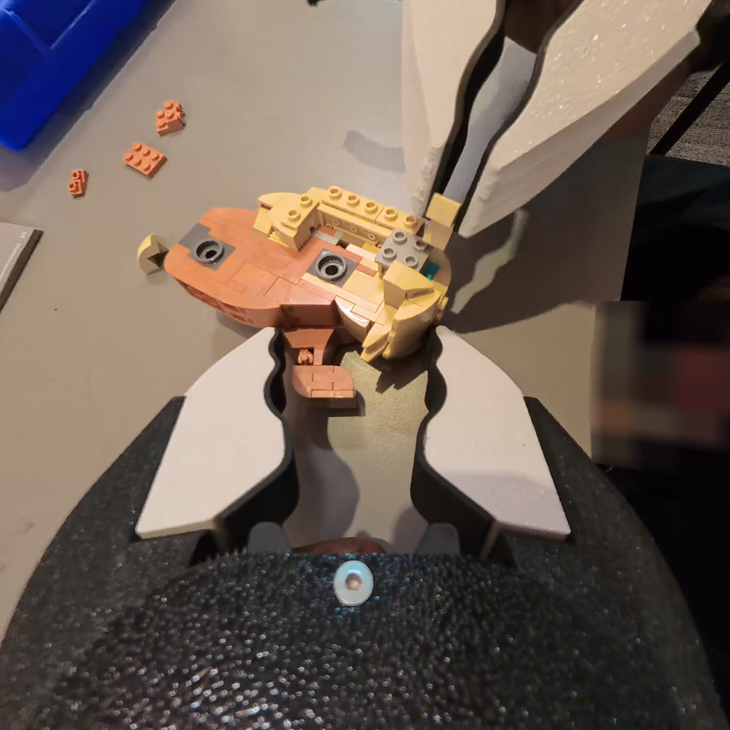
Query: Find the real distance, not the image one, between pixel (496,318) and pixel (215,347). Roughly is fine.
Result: 13 cm
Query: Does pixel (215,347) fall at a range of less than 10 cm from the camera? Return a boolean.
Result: false
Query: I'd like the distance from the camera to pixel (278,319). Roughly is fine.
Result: 13 cm
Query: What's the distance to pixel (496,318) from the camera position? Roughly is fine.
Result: 15 cm
